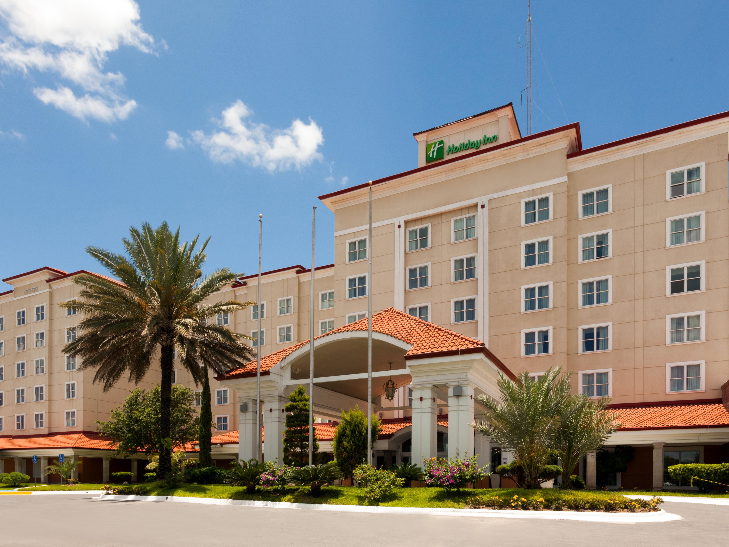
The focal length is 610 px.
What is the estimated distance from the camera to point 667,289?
35468mm

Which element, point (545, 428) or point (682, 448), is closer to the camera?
point (545, 428)

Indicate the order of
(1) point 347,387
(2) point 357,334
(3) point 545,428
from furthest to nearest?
(1) point 347,387
(2) point 357,334
(3) point 545,428

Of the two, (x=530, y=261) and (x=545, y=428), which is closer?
(x=545, y=428)

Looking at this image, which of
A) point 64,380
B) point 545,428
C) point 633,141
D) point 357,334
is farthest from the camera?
point 64,380

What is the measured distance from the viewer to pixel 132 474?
51774 millimetres

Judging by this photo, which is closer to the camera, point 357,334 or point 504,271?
point 357,334

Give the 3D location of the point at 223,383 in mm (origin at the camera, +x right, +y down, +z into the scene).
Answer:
(-6666, 5202, 29008)

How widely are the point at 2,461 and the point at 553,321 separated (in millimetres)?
48740

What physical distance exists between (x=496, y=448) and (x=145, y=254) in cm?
2327

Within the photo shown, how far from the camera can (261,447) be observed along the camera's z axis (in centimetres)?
3320

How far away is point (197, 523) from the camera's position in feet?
55.5

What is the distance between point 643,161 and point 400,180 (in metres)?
16.1

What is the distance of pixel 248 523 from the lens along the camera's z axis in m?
16.7

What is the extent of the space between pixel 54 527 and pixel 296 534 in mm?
7038

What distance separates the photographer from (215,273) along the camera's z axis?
32.8 m

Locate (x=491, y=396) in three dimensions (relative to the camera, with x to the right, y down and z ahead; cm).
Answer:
(561, 545, 2718)

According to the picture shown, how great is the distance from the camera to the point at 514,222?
132 ft

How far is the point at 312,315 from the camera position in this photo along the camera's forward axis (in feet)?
84.8

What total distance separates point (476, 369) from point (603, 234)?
18.7 meters

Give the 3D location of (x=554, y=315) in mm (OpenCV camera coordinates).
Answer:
(11707, 2619, 37948)

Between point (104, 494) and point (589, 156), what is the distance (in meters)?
33.3

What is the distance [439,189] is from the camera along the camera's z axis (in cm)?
4346
